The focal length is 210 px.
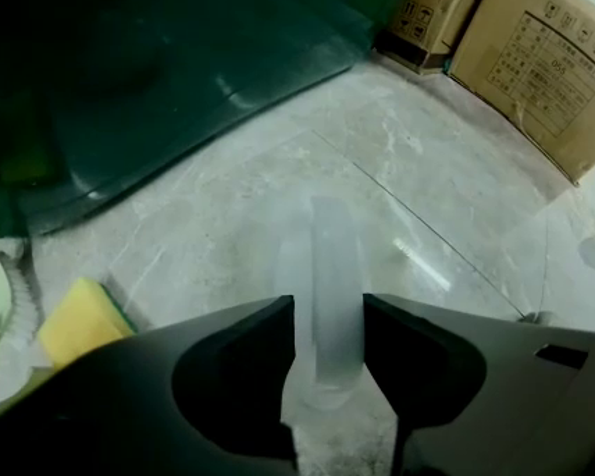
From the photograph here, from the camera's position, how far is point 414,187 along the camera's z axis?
233 millimetres

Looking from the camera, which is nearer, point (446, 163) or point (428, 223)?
point (428, 223)

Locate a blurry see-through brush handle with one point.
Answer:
(325, 287)

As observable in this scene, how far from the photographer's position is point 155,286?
17.1cm

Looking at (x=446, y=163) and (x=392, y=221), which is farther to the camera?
(x=446, y=163)

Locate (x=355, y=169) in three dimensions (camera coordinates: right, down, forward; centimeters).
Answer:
(6.9, -8.2, 23.6)

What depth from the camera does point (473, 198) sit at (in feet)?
0.77

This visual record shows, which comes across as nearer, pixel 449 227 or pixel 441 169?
pixel 449 227

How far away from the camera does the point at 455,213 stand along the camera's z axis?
0.22m

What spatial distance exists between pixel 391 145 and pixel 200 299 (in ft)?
0.97

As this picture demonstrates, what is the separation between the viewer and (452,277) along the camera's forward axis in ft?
0.62

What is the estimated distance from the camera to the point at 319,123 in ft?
0.88

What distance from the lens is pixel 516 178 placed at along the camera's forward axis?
0.881 ft

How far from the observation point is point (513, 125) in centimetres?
37.8

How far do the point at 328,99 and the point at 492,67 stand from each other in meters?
0.56

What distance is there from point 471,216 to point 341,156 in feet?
0.63

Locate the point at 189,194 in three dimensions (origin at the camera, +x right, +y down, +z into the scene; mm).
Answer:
(-113, -42, 207)

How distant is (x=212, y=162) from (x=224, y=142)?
3.4 cm
